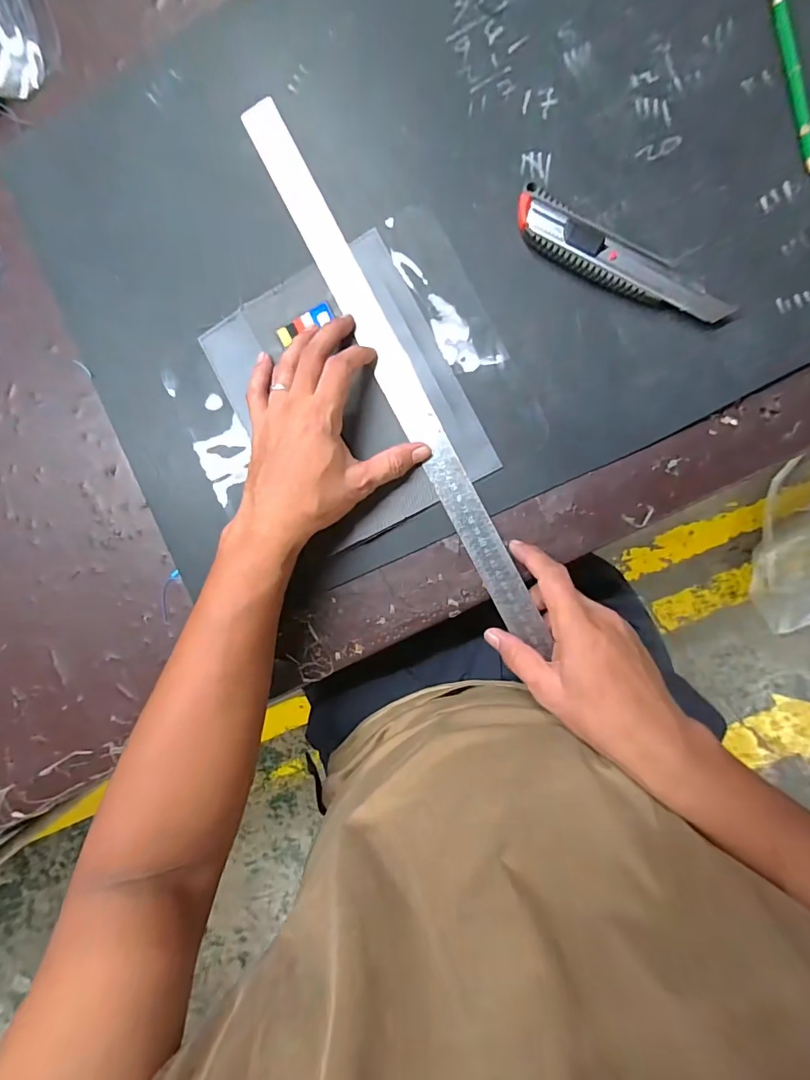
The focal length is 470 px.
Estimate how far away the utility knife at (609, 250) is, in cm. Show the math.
Edge pixels: (517, 203), (723, 323)
Actual span across the line of sight ~ 17.7 cm
Span in the image = sqrt((723 - 517)**2 + (323 - 203)**2) = 238 px
Depth = focal length * actual span / span in the image = 470 * 17.7 / 238 = 35.0 cm
